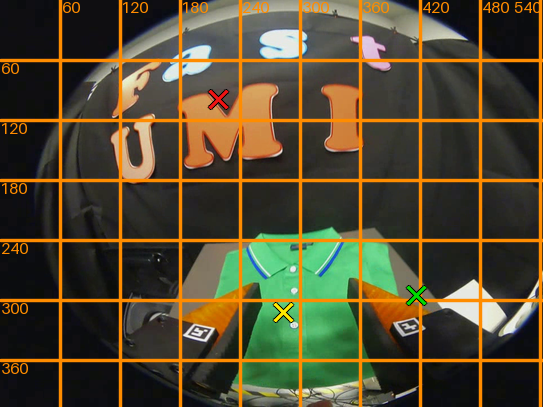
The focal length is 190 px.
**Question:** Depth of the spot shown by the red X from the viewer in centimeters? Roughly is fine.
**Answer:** 60

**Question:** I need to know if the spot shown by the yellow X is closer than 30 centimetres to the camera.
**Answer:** Yes

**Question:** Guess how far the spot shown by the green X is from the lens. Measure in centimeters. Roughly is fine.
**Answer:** 17

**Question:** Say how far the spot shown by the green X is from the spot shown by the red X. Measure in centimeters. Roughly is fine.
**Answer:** 87

